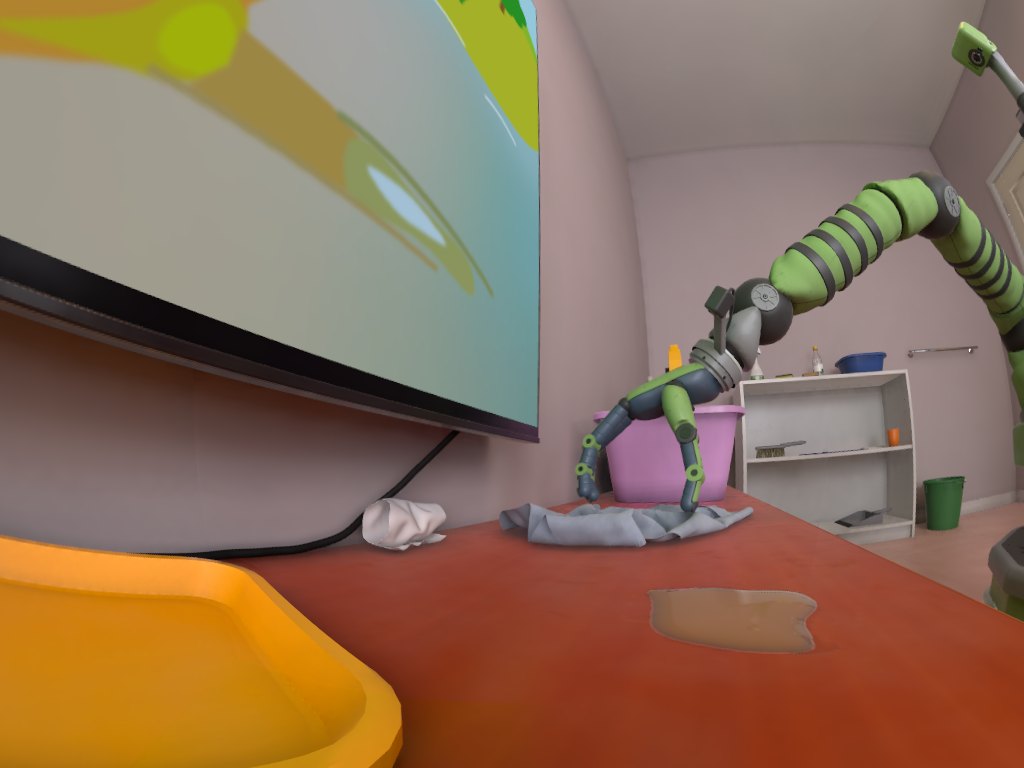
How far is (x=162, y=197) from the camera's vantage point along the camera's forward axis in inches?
3.63

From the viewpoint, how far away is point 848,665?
69 millimetres

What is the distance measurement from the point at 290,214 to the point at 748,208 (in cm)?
291.8

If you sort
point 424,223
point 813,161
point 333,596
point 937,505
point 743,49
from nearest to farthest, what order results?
point 333,596 → point 424,223 → point 937,505 → point 743,49 → point 813,161

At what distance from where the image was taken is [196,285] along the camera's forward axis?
11.0 cm

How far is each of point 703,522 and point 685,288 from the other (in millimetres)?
2349

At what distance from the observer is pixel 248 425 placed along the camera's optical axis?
205 mm

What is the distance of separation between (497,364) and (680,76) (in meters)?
2.617

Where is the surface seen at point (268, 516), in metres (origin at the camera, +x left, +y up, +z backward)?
(0.150, -0.082, -0.210)

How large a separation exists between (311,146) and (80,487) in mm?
199

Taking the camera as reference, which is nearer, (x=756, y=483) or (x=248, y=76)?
(x=248, y=76)

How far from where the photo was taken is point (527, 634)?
0.430 ft

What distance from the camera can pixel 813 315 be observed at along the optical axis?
1.967m

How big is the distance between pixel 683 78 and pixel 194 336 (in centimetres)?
281.1

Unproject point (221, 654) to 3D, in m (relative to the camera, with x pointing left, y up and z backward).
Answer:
(0.081, -0.076, -0.075)

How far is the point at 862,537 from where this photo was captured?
1368 mm

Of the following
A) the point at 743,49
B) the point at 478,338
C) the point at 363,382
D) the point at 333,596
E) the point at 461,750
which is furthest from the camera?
the point at 743,49

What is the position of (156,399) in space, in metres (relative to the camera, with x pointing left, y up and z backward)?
(0.182, -0.008, -0.152)

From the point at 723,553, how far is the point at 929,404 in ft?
8.811

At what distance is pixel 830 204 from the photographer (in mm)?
1982

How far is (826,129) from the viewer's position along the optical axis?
189.7 centimetres

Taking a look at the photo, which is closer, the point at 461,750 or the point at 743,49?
the point at 461,750
